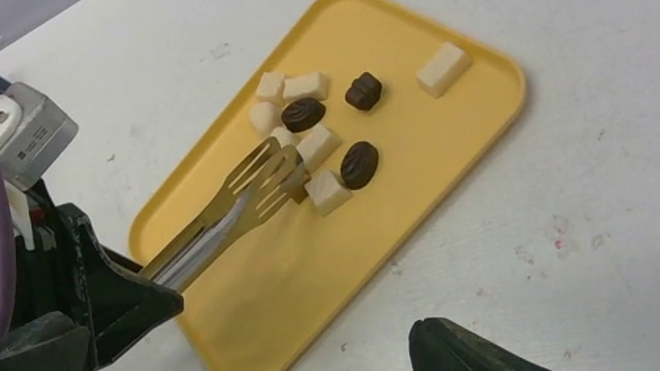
[request] To get to the yellow tray at (281,282), does the cream cube at (450,62) need to travel up or down in the frame?
[reply] down
[request] If the goal is to move the gripper toward the cream cube at (450,62), is the correct sideways direction left or right?
[reply] right
[request] Across the image, toward the yellow tray at (281,282), which way does the cream cube at (450,62) need to go? Left or right?
[reply] left
